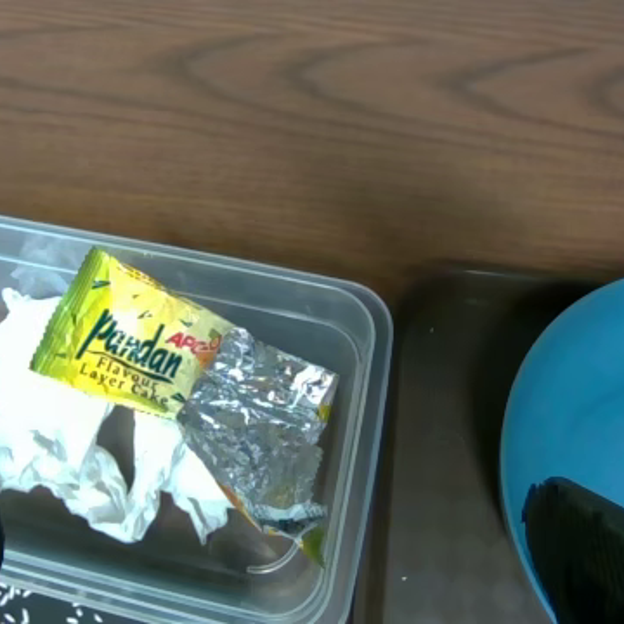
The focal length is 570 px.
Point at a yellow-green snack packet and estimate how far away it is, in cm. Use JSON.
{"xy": [129, 345], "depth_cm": 24.1}
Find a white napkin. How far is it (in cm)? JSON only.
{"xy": [6, 439], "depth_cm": 25.7}
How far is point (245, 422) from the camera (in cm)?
23.5
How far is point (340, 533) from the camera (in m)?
0.205
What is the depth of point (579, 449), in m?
0.280
